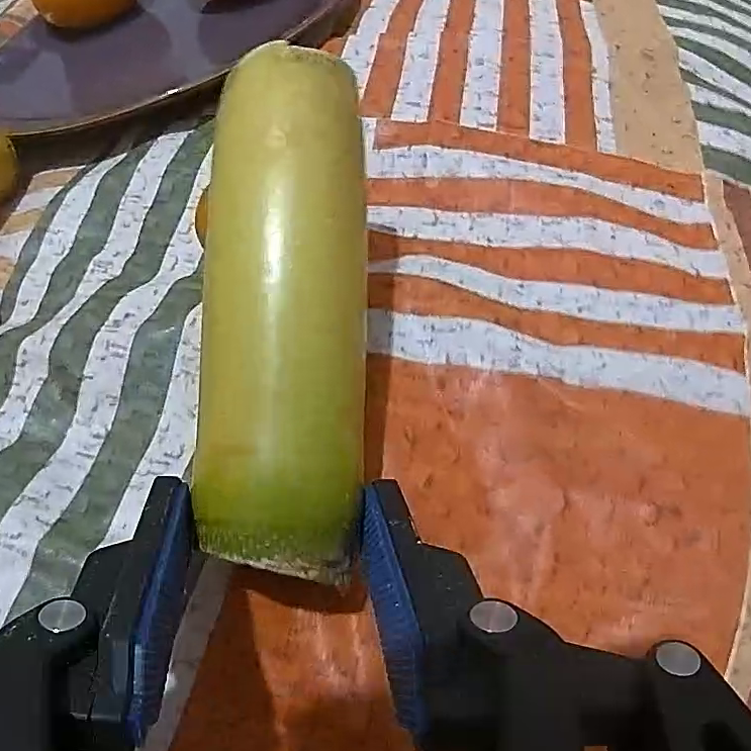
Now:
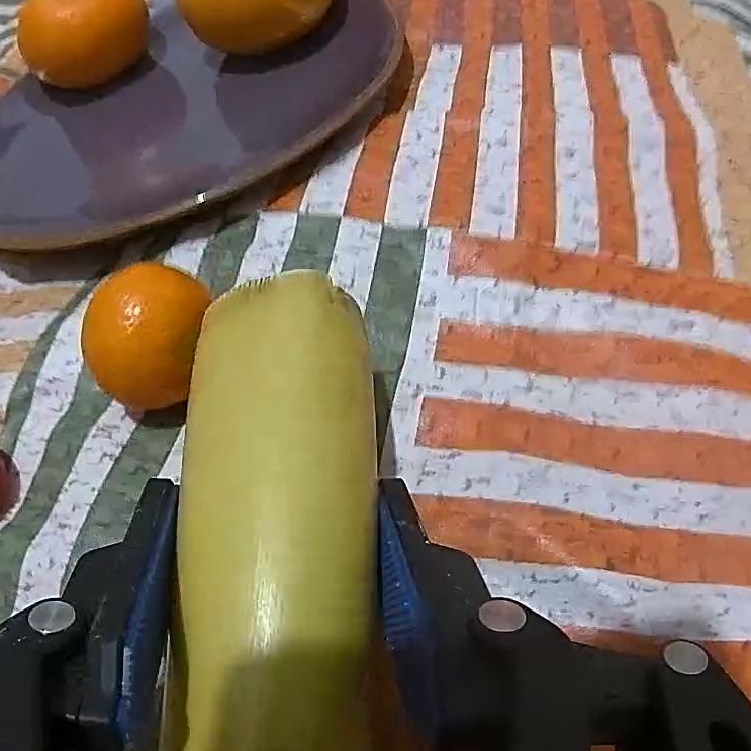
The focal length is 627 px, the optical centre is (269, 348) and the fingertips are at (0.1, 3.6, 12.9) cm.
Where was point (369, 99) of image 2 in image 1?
[314, 22]
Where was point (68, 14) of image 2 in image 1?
out of view
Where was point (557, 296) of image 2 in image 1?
[459, 152]
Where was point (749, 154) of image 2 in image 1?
[641, 63]
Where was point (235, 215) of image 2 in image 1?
[208, 114]
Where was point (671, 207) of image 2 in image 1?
[563, 100]
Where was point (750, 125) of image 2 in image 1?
[644, 43]
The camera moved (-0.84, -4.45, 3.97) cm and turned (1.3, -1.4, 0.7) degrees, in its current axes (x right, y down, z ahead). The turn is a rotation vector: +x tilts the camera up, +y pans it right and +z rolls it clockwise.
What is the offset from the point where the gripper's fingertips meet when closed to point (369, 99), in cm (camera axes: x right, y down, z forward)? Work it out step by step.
Same point in image 1: (314, 22)
Lens distortion: too large to triangulate
Estimated depth ≈ 18.0 cm
Right of the camera ≈ 3.1 cm
Down from the camera ≈ -7.7 cm
Offset = (right, down, depth) - fingertips = (3.1, -7.7, 18.0) - (0.1, 3.6, 12.9) = (3.0, -11.3, 5.1) cm
If I closed now, would that point be between the fingertips? no
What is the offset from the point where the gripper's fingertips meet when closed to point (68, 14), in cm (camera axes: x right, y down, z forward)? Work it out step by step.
Same point in image 1: out of view, so can't triangulate
Estimated depth ≈ 23.8 cm
Right of the camera ≈ -8.9 cm
Down from the camera ≈ -14.8 cm
Offset = (right, down, depth) - fingertips = (-8.9, -14.8, 23.8) - (0.1, 3.6, 12.9) = (-9.0, -18.4, 10.9) cm
If I closed now, would that point be between the fingertips? no
